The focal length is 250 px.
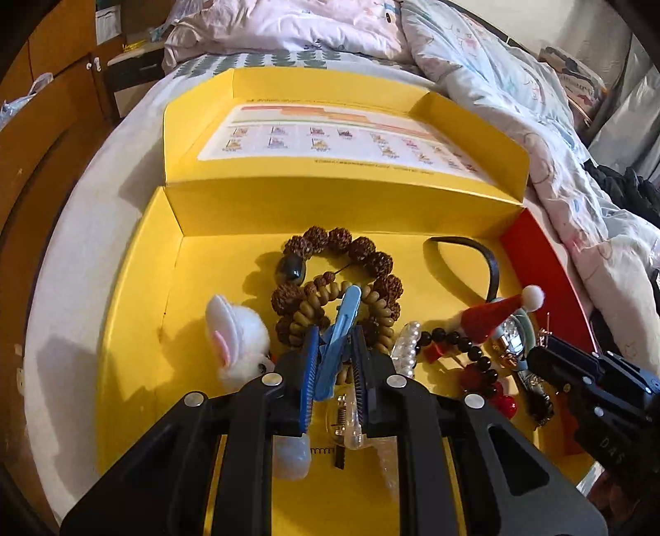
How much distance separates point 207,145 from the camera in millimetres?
179

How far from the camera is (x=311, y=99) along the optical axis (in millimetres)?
314

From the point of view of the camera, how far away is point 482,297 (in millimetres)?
188

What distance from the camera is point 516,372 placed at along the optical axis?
0.491 ft

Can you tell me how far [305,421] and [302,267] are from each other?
0.10m

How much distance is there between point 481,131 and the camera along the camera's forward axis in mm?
240

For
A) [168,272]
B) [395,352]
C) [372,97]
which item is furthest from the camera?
[372,97]

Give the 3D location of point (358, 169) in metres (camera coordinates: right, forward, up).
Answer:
(0.020, 0.175, 0.072)

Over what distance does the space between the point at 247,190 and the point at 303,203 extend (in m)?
0.04

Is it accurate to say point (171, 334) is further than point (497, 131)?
No

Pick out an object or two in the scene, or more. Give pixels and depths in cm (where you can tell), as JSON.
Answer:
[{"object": "box lid", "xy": [330, 136], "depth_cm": 21.1}, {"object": "brown bead bracelets", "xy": [342, 271]}, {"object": "blue hair clip", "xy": [340, 325], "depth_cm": 11.9}, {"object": "open yellow box", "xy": [136, 297], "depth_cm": 11.4}, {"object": "white fluffy rabbit clip", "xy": [239, 337], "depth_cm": 9.8}]

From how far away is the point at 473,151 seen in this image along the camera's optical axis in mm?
262

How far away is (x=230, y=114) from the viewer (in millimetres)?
239

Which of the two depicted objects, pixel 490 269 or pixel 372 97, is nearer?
pixel 490 269

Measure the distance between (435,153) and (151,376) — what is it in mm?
306

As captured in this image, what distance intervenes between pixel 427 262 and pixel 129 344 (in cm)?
21.8

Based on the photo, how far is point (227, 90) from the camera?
0.851 ft

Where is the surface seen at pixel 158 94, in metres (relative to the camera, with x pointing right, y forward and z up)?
(-0.321, 0.306, 0.323)
